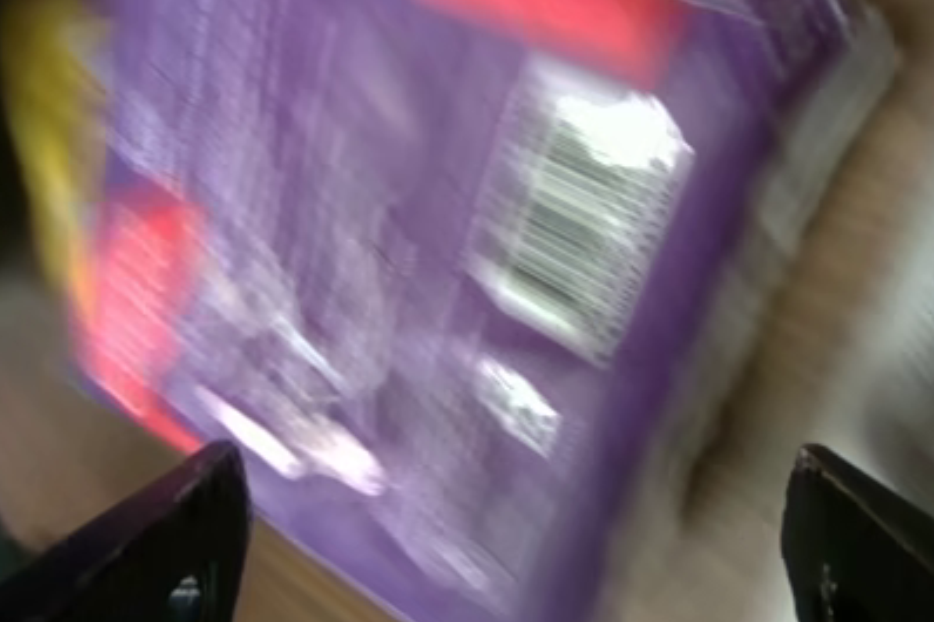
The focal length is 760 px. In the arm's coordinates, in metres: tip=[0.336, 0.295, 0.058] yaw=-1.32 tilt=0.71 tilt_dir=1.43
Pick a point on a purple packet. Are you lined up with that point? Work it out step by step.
Purple packet: at (468, 69)
Spot straight below the gripper: (590, 434)
Error right in the picture ~ -0.015 m
Error up in the picture ~ 0.051 m
Picture right, in the arm's axes = (cos(yaw), sin(yaw)) = (cos(-1.32), sin(-1.32)) = (0.248, -0.969)
Picture up, in the arm's axes = (-sin(yaw), cos(yaw)) = (0.969, 0.248)
Move = error right * picture right + error up * picture up = -0.015 * (0.248, -0.969) + 0.051 * (0.969, 0.248) = (0.046, 0.027) m
Target = tip + move = (0.336, 0.295) + (0.046, 0.027) = (0.382, 0.322) m
Length of the move = sqrt(0.046**2 + 0.027**2) = 0.053 m
Lined up (within 0.02 m)? 0.053 >= 0.02, so no
